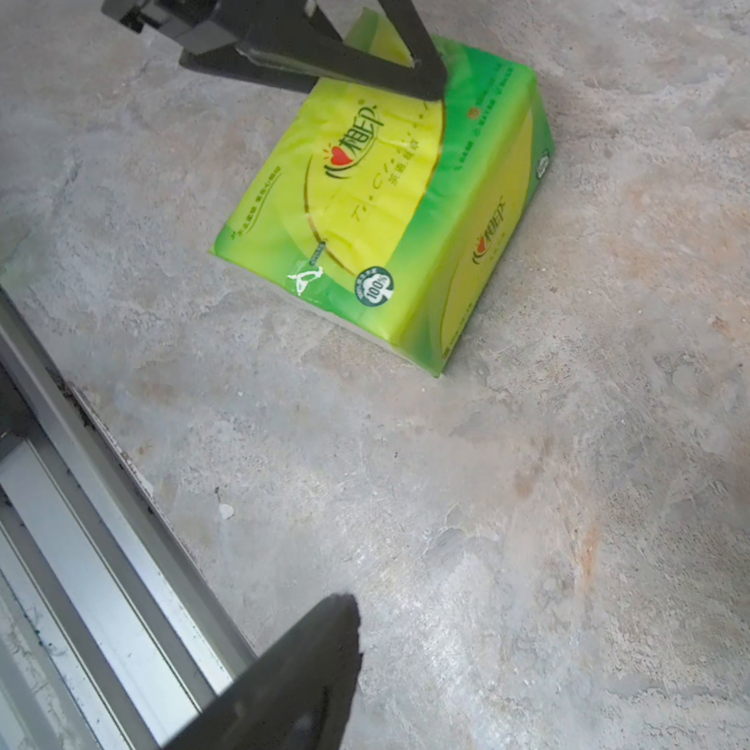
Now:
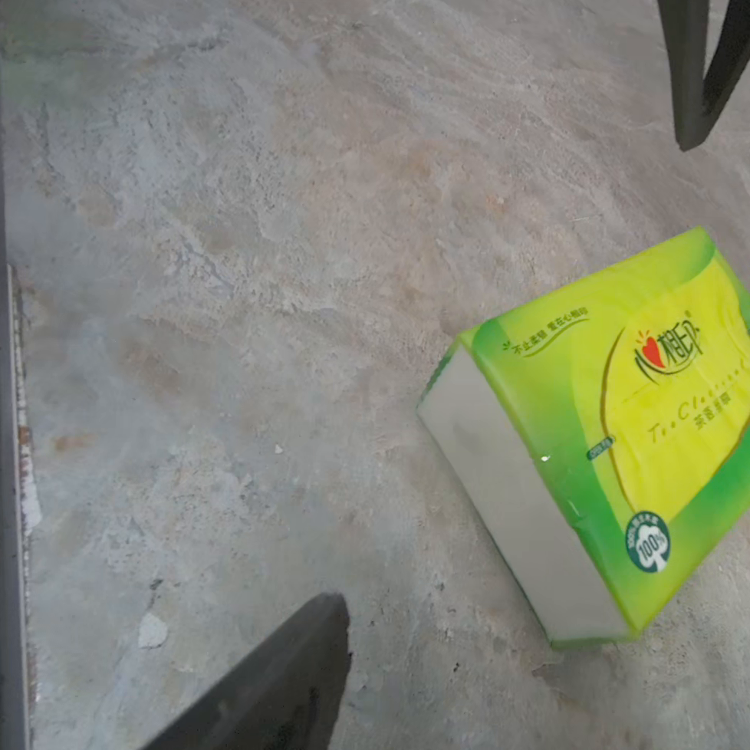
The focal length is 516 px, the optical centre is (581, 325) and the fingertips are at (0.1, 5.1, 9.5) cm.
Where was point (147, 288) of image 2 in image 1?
[131, 350]
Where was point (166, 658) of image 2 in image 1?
[238, 518]
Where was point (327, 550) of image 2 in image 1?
[292, 431]
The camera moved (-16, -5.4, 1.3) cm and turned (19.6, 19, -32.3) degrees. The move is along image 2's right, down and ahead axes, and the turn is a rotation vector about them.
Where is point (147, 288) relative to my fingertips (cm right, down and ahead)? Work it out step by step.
Same point in image 1: (131, 350)
Lens distortion: small
Corrected for the turn = (131, 350) rotated by (-19.6, -19, 32.3) degrees = (-251, 149)
Parallax in x = -251 - 147 = -398 px
Pixels from centre = -251 - 581 = -832 px
Depth = (focal length · move right - pixels from centre · move ahead) / parallax = (516 · (-16) - (-832) · 1.3) / (-398) = (-8256 - (-1081.6)) / (-398) = -7174.4 / (-398) = 18.0 cm
Right of the camera = (x - centre x) · depth / focal length = (147 - 581) · 18.0 / 516 = -15.1 cm
Down from the camera = (y - centre y) · depth / focal length = (288 - 325) · 18.0 / 516 = -1.3 cm
Offset = (right, down, depth) - fingertips = (-15.1, -1.3, 18.0) - (0.1, 5.1, 9.5) = (-15.2, -6.4, 8.5) cm
Between the fingers? no
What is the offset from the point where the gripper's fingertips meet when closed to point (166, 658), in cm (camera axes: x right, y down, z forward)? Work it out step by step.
Same point in image 1: (238, 518)
Lens distortion: small
Corrected for the turn = (238, 518) rotated by (-19.6, -19, 32.3) degrees = (-358, 446)
Parallax in x = -358 - 166 = -524 px
Pixels from centre = -358 - 581 = -939 px
Depth = (focal length · move right - pixels from centre · move ahead) / parallax = (516 · (-16) - (-939) · 1.3) / (-524) = (-8256 - (-1220.7)) / (-524) = -7035.3 / (-524) = 13.4 cm
Right of the camera ≈ -10.8 cm
Down from the camera ≈ 8.1 cm
Offset = (right, down, depth) - fingertips = (-10.8, 8.1, 13.4) - (0.1, 5.1, 9.5) = (-10.9, 3.0, 3.9) cm
Between the fingers? no
